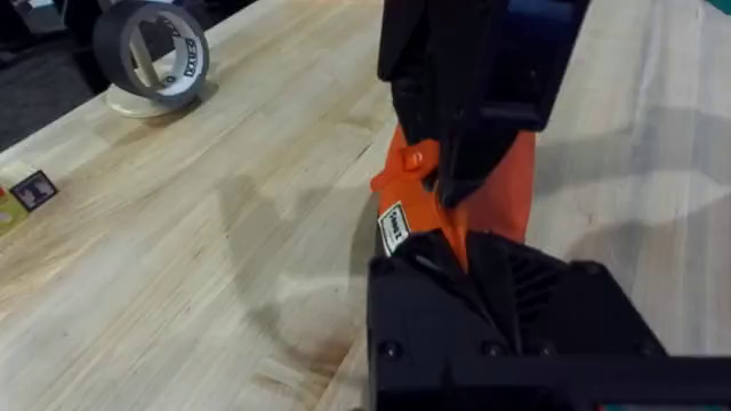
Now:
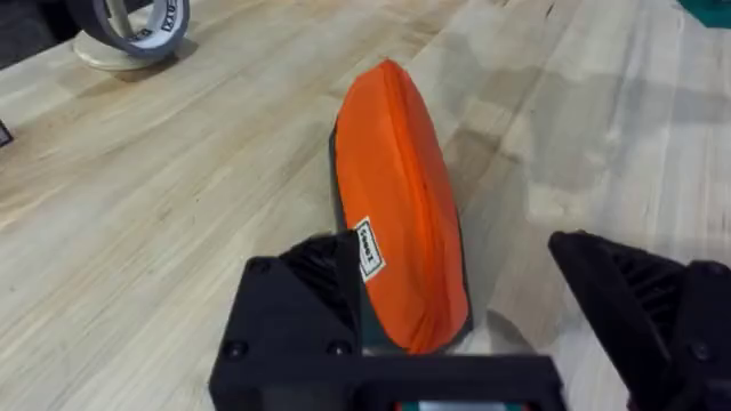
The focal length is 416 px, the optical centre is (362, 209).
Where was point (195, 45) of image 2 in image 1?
[216, 85]
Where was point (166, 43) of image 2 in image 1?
[189, 88]
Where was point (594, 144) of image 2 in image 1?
[615, 148]
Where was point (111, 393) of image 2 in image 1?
out of view
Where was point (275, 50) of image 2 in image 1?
[292, 83]
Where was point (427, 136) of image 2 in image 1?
hidden
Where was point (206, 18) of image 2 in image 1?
[224, 59]
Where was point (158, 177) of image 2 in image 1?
[190, 217]
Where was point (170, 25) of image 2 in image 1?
[192, 71]
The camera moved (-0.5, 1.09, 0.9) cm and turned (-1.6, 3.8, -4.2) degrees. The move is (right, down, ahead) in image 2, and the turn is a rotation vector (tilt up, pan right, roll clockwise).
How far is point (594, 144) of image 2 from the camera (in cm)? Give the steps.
Same point in image 1: (615, 148)
Lens distortion: small
Without the rotation = (615, 148) rotated by (1.6, -3.8, 4.2) degrees = (584, 156)
Shift in y = 156 - 144 = 12 px
Pixels from centre = 156 - 209 = -53 px
Depth = (focal length * move down - pixels from centre * move ahead) / shift = (416 * 1.09 - (-53) * 0.9) / 12 = (453.44 - (-47.7)) / 12 = 501.14 / 12 = 41.8 cm
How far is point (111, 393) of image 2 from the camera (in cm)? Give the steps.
Same point in image 1: out of view, so can't triangulate
Depth: about 23.3 cm
